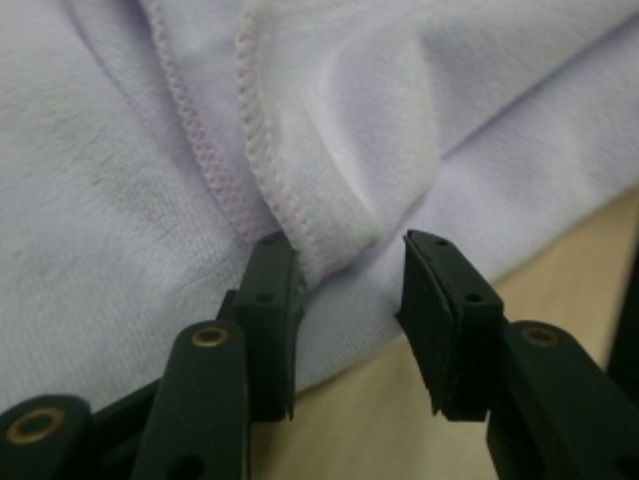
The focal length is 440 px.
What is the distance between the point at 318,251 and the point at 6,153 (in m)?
0.08

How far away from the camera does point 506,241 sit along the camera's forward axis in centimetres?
16.1

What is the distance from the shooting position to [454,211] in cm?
15.8

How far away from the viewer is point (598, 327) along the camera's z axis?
17.0cm

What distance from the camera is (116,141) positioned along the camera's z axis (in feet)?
0.37

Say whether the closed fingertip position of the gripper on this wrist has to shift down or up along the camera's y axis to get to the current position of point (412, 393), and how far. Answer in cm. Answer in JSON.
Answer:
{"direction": "down", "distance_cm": 3.6}

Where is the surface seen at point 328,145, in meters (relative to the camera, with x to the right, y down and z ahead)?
(0.003, -0.029, 0.131)

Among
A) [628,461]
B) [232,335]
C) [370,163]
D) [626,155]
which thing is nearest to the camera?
[628,461]

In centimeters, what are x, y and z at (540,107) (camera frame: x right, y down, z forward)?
(9.1, -5.5, 18.0)

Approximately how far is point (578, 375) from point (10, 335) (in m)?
0.11

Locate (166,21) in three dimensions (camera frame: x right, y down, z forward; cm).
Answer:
(-4.6, -6.6, 12.9)

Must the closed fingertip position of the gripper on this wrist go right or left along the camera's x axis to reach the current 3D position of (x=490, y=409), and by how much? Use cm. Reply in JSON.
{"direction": "right", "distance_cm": 2.3}

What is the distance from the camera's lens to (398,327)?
4.86 inches

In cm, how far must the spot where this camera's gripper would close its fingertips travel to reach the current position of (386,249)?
2.5

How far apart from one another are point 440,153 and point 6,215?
5.32 inches

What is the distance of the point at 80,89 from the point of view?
11.7 cm

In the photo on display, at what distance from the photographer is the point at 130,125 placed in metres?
0.12

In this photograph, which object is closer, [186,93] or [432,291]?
[432,291]

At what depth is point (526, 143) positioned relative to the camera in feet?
0.57

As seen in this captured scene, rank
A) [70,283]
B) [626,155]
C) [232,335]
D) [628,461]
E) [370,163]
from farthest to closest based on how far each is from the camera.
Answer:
[626,155]
[370,163]
[70,283]
[232,335]
[628,461]

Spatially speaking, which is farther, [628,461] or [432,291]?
[432,291]

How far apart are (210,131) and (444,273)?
0.08 m

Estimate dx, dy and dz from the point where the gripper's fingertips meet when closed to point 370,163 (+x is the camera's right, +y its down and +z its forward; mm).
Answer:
(9, -31, 20)

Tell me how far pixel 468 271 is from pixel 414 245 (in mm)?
16

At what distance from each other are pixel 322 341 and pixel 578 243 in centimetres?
13.4

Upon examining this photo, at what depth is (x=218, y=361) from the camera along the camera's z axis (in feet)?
0.21
